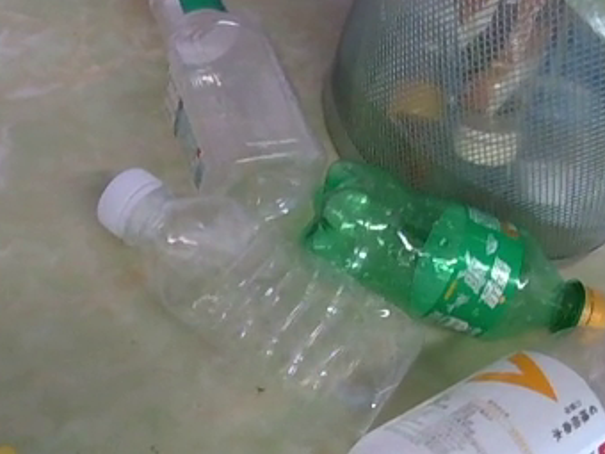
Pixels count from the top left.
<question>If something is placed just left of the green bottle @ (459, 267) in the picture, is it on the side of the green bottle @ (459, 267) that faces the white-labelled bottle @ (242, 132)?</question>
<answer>yes</answer>
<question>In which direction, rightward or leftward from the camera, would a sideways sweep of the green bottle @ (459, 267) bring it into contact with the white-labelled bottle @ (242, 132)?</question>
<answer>leftward</answer>
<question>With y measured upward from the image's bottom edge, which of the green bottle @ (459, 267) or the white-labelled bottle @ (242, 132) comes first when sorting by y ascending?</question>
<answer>the green bottle</answer>
